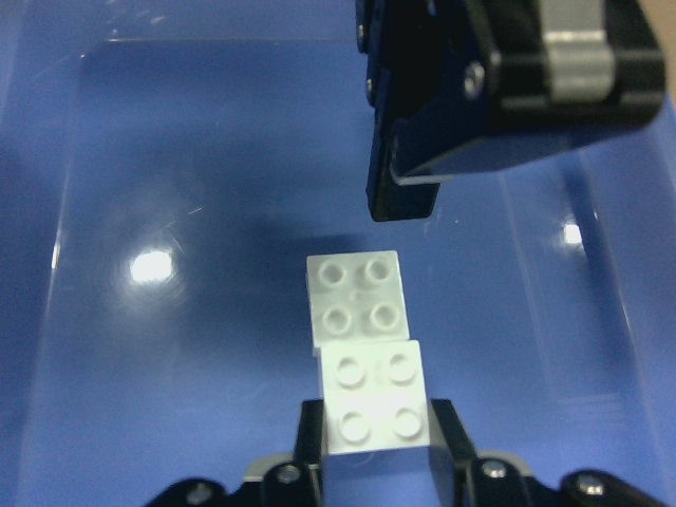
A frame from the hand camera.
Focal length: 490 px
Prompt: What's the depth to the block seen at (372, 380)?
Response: 152 mm

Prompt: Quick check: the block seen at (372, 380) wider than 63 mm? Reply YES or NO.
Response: NO

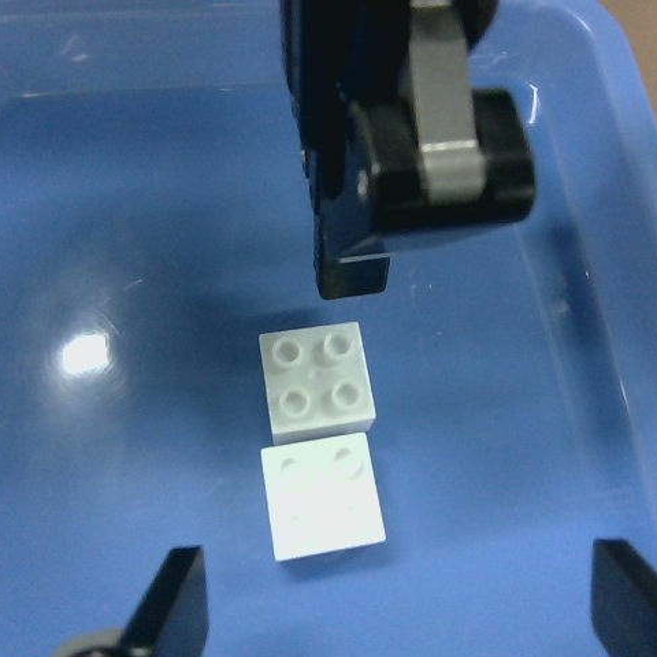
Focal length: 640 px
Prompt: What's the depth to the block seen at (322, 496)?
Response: 185 mm

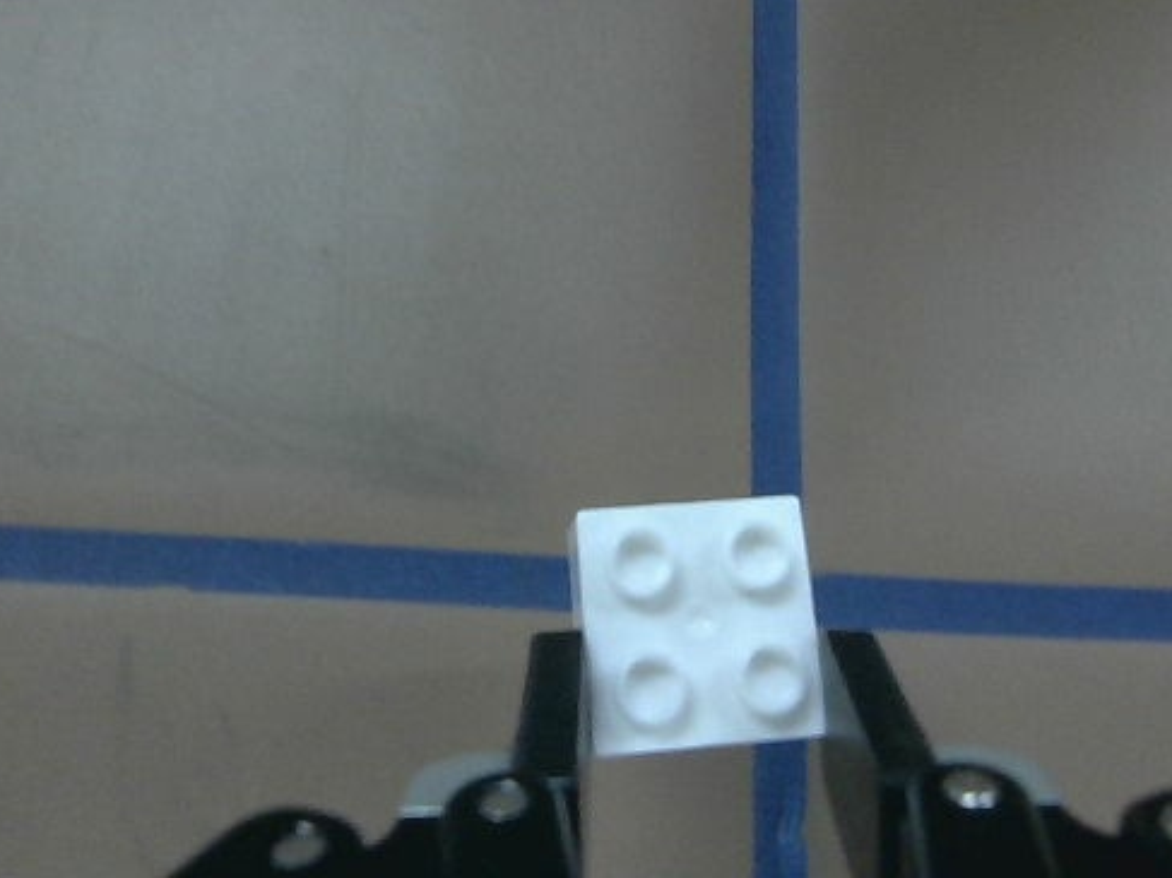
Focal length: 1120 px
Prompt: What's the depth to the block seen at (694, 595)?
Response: 152 mm

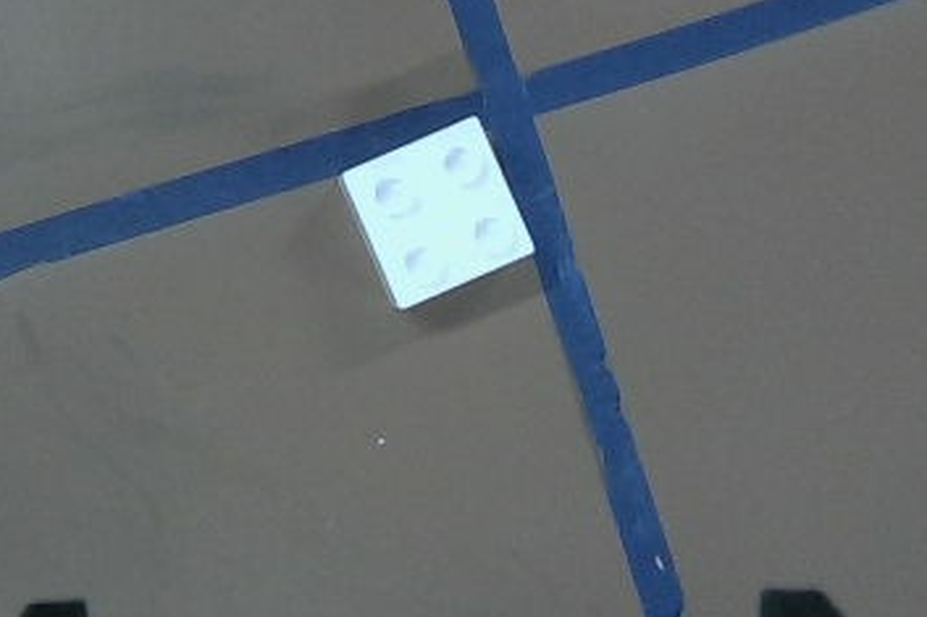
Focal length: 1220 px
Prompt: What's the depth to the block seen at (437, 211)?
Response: 260 mm

